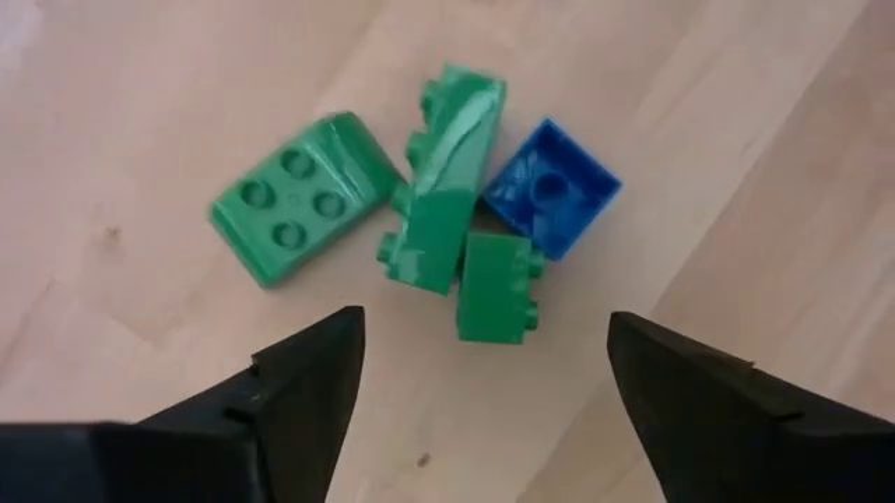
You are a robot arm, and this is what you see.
Work out how long the green slope brick @ <462, 104> is. Measure in centimetres. Number only.
Answer:
6
Work out how long the green block @ <315, 187> is. Measure in centimetres. Number only.
Answer:
6
Looking at the green slope brick @ <462, 104>, how wide is it? Measure in centimetres. Number only.
Answer:
2
How much is the width of the green block @ <315, 187>? Measure in centimetres. Number only.
Answer:
3
Give me the depth of the blue block @ <554, 187>. Measure in centimetres. Number only.
Answer:
14
